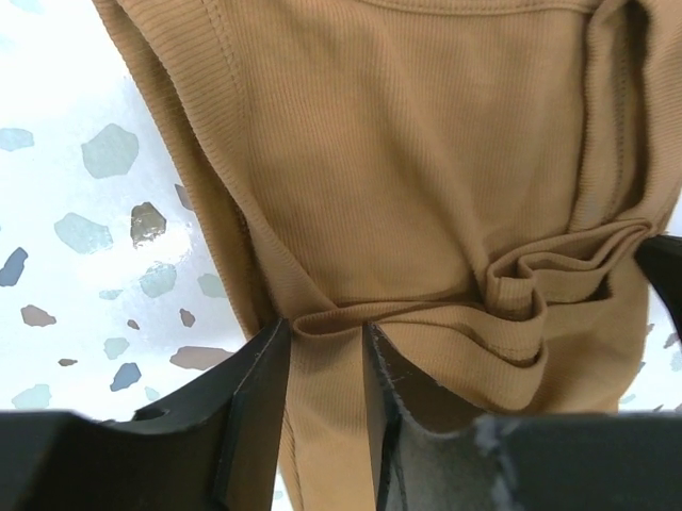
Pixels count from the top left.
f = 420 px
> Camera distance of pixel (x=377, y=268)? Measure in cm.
About 16.4 cm.
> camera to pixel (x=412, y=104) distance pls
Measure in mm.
About 137 mm.
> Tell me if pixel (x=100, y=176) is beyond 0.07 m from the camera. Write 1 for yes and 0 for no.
1
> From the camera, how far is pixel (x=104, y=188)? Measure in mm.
About 138 mm.
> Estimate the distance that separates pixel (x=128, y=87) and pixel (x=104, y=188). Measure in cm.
About 3.4 cm.
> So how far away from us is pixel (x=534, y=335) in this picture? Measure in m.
About 0.155 m.
